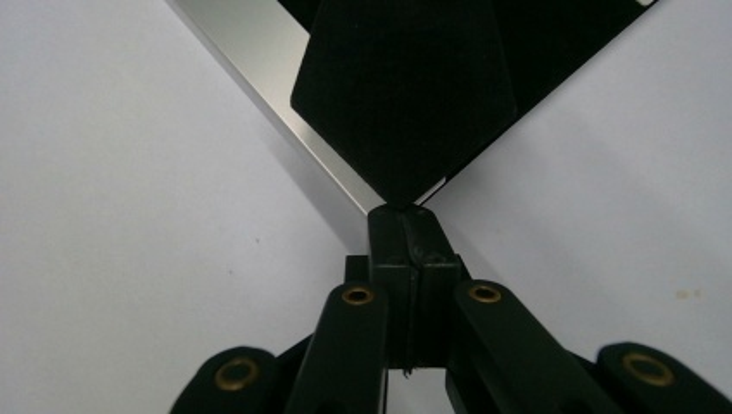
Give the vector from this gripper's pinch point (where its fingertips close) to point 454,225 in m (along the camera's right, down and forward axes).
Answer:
(0.022, 0.000, 0.017)

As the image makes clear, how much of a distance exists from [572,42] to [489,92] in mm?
94

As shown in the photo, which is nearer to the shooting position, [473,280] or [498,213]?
[473,280]

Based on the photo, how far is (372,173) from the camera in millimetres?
89

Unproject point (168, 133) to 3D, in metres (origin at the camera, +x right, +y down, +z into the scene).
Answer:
(-0.073, -0.027, 0.138)

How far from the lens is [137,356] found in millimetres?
121

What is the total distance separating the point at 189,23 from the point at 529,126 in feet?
0.453

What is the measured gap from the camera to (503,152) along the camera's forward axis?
135mm

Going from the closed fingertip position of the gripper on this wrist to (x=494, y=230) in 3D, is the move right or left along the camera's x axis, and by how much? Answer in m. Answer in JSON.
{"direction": "right", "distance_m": 0.036}

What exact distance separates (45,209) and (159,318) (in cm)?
5.9

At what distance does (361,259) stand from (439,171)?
1.09 inches

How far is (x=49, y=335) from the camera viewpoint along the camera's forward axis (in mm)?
123

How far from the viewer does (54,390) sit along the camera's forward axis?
11.9 centimetres

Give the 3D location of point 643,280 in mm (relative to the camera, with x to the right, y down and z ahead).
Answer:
(94, 25, 125)

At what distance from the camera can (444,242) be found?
8.2cm

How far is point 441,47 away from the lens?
0.240 ft

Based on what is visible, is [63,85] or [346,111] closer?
[346,111]

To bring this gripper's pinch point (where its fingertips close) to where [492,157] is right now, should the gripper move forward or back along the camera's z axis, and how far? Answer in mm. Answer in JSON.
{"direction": "forward", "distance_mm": 23}

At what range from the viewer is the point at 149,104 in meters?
0.141

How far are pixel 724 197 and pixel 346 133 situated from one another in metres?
0.140

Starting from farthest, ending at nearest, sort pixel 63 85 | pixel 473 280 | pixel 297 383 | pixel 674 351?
pixel 63 85, pixel 674 351, pixel 473 280, pixel 297 383

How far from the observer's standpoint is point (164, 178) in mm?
134

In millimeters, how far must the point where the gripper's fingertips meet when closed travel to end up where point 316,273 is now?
33

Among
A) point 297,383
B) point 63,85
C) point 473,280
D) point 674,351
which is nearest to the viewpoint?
point 297,383

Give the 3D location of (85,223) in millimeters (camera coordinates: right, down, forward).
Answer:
(-99, 6, 131)

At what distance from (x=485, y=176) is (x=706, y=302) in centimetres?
8.3
